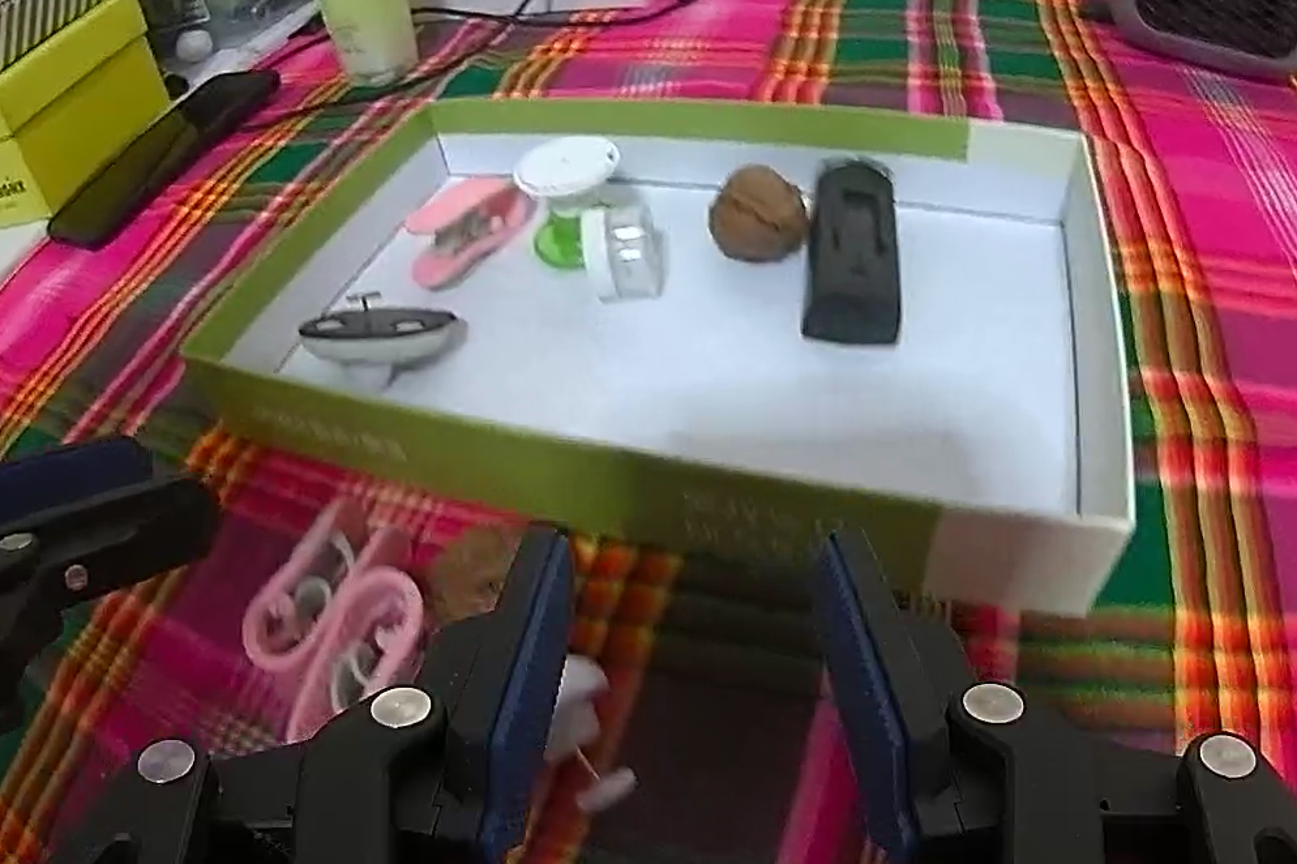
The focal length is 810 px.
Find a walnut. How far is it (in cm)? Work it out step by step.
Pixel: (754, 221)
Opposite edges: (724, 185), (793, 253)
Span in the image = sqrt((793 - 724)**2 + (253 - 185)**2) = 97 px
Real span ~ 2.8 cm
Depth = focal length * real span / span in the image = 810 * 2.8 / 97 = 23.4 cm
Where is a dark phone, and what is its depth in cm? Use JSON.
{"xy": [159, 155], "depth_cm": 37.1}
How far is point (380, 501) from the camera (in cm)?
19.6
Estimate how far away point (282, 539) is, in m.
0.19
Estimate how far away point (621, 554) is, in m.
0.18
